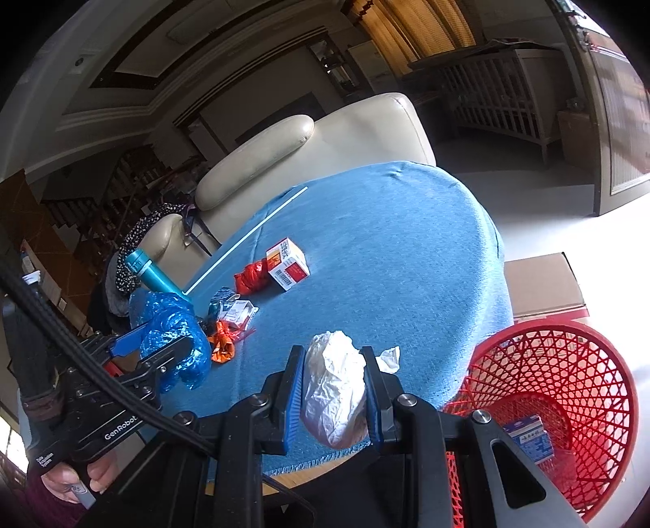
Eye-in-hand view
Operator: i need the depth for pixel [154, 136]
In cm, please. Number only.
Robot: 342
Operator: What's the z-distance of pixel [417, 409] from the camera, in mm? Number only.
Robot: 70
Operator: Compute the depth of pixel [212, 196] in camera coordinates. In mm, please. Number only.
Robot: 802
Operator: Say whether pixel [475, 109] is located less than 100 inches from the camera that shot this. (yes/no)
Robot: yes
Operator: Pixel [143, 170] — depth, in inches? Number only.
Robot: 125
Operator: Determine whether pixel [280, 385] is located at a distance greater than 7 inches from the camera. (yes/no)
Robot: no
